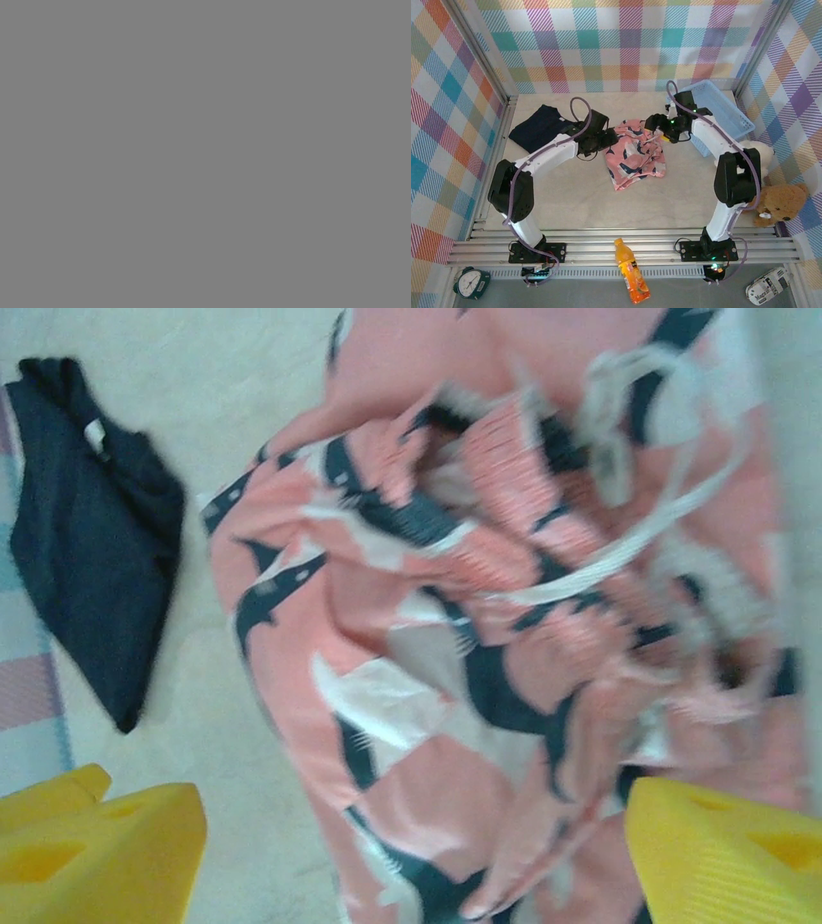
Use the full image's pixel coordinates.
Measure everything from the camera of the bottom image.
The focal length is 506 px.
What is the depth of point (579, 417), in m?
0.179
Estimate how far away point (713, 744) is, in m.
0.178
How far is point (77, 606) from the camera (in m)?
0.470
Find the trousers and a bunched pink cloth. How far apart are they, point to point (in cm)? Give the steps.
Trousers: pixel (96, 539), depth ≈ 41.5 cm
Bunched pink cloth: pixel (514, 630), depth ≈ 19.7 cm
Offset in the image plane ≈ 30.6 cm
Depth offset = 41.5 - 19.7 = 21.8 cm
Total distance = √(offset in the image plane² + depth offset²) = √(30.6² + 21.8²) = 37.6 cm
